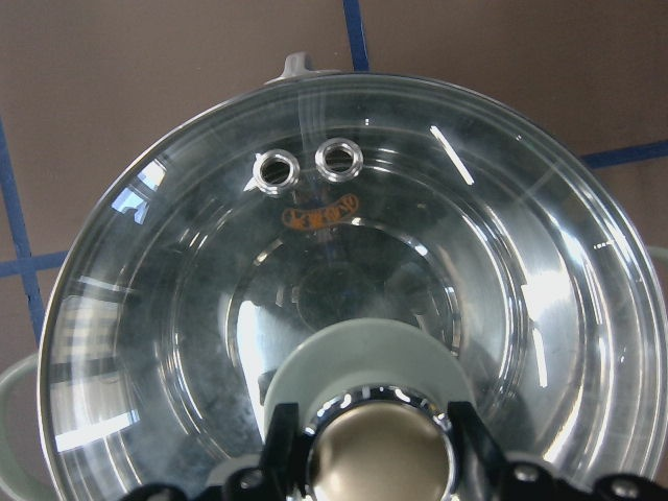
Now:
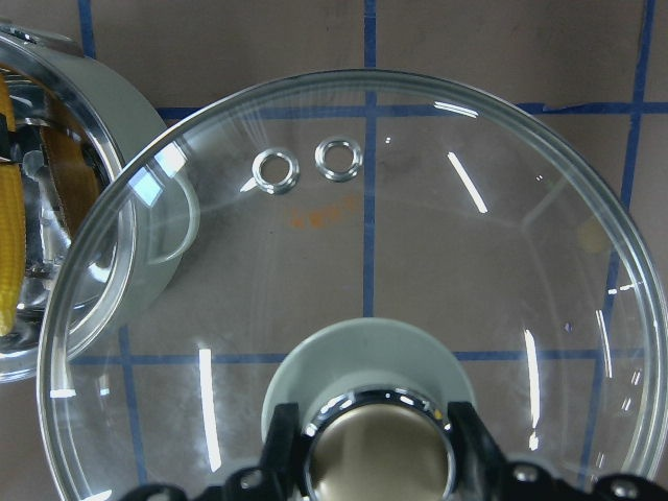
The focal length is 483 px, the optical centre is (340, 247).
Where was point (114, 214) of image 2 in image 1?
moved
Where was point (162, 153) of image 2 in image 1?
moved
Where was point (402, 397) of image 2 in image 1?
moved
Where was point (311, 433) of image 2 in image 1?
moved
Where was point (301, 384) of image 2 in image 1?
moved
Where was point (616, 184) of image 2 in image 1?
out of view
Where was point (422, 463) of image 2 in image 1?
moved
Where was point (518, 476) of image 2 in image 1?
on the gripper
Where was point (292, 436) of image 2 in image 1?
on the gripper
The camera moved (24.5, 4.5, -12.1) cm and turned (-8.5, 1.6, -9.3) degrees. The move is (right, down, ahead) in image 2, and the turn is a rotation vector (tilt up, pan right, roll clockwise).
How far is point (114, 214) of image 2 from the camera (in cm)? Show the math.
Match in image 1: it moved, so can't triangulate
Depth: about 18.5 cm
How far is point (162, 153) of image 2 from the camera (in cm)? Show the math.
Match in image 1: it moved, so can't triangulate
Depth: about 18.5 cm
